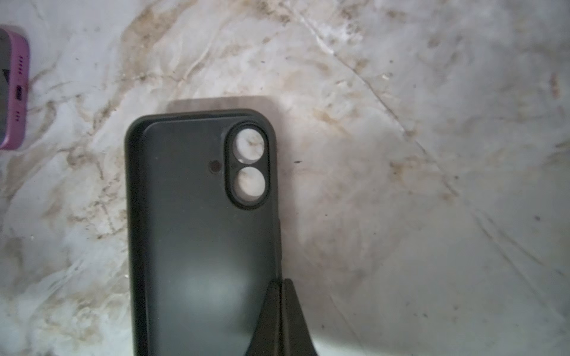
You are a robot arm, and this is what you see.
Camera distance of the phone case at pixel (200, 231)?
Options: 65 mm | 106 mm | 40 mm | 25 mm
106 mm
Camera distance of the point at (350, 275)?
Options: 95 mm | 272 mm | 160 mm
95 mm
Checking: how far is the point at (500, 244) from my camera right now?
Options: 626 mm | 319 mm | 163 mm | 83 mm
83 mm
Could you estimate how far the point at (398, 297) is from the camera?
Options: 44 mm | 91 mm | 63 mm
91 mm
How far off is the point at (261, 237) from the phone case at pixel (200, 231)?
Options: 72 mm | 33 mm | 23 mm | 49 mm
33 mm
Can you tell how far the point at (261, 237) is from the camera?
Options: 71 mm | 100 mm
100 mm
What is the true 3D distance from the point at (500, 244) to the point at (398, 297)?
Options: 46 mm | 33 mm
46 mm
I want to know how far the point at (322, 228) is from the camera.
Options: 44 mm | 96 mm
96 mm
